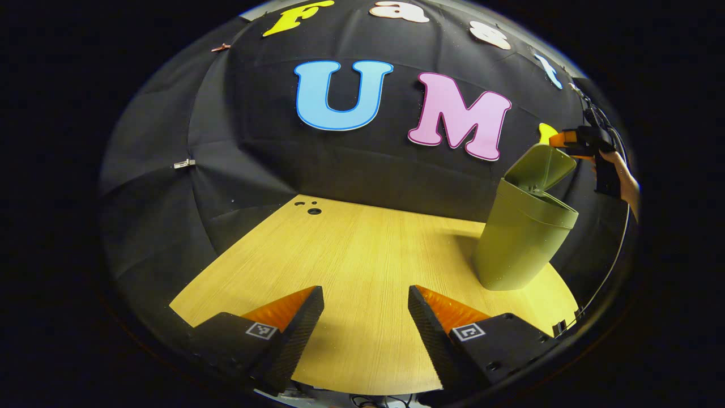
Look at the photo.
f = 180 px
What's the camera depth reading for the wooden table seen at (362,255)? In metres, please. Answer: 0.479 m.
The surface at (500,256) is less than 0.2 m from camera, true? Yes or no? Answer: No.
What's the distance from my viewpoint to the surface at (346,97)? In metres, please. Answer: 0.484 m.
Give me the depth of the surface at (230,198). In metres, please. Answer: 0.655 m.
